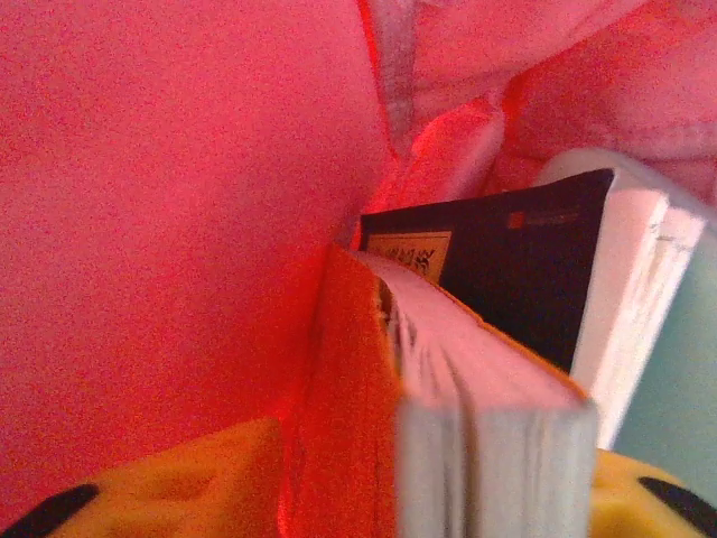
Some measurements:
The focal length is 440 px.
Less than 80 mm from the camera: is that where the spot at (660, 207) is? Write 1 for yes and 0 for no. 0
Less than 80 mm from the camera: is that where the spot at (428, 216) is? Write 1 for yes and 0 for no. 0
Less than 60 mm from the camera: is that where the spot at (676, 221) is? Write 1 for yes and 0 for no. 0
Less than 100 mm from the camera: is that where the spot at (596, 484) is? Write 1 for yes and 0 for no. 1
